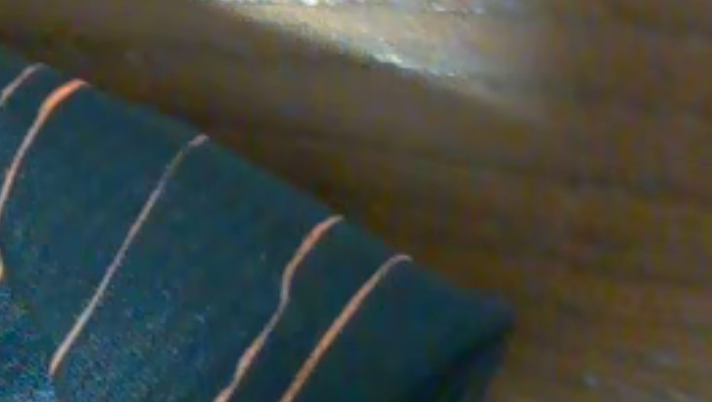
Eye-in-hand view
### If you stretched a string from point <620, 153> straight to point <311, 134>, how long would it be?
2.6 cm.

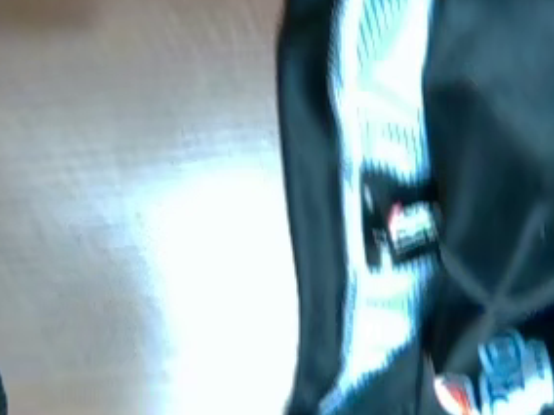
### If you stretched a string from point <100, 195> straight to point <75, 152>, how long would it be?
1.5 cm.

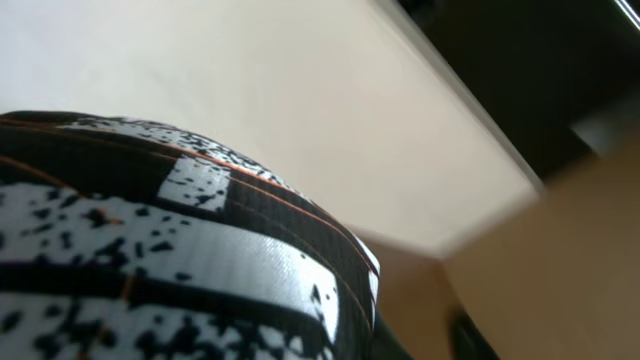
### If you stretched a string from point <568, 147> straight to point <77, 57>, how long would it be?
105.3 cm.

